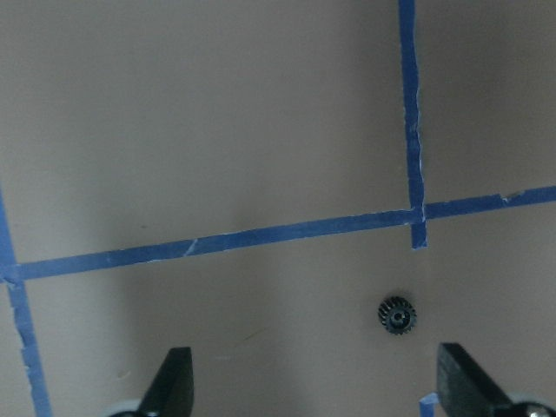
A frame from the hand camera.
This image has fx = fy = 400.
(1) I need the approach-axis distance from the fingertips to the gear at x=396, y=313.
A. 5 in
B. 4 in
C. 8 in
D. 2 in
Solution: B. 4 in
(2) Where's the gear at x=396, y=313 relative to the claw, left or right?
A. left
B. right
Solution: B. right
